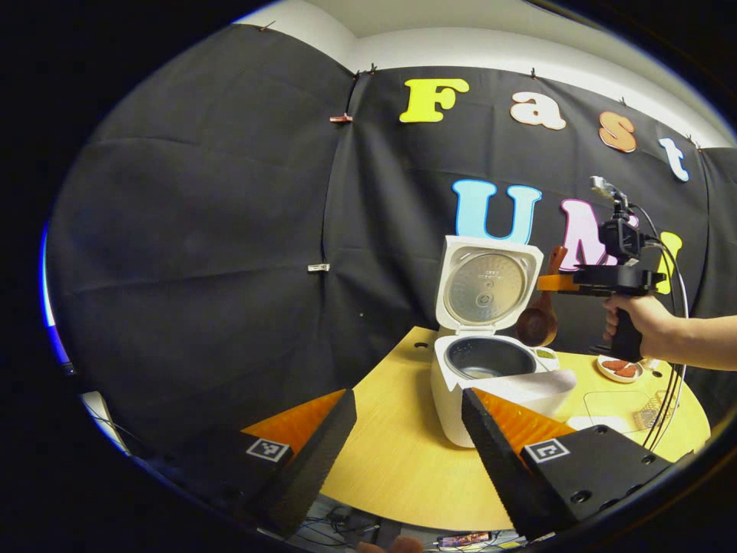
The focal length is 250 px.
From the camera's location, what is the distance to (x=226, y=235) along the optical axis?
0.635 meters

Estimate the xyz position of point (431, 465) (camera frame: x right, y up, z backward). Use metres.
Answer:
(0.092, -0.374, -0.294)

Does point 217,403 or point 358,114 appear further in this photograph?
point 358,114

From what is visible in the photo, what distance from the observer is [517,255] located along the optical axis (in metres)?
0.468

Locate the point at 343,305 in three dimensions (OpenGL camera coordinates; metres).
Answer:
(-0.110, -0.141, -1.056)

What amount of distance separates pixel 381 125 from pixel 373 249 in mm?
638

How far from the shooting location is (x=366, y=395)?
52.1 cm

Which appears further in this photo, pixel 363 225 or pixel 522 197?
pixel 363 225

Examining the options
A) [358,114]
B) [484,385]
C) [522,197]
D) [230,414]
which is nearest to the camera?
[484,385]

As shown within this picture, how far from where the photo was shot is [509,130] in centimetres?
69.0

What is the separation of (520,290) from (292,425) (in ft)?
1.914

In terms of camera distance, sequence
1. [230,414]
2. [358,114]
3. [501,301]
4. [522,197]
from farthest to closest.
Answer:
[358,114], [522,197], [230,414], [501,301]

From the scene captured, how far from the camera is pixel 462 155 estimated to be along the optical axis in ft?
2.608

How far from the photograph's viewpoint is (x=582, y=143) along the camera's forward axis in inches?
21.56

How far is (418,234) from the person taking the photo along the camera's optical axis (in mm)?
916

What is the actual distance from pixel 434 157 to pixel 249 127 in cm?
69.8

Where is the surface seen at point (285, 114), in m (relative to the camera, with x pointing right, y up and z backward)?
(-0.331, 0.662, -0.677)

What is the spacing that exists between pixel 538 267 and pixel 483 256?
14.8 centimetres

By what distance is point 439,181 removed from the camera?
0.854 m

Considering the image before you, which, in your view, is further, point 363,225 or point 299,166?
point 363,225

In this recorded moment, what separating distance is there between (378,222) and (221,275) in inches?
24.85

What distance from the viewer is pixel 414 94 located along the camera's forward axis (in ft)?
2.666

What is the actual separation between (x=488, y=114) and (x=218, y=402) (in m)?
1.576
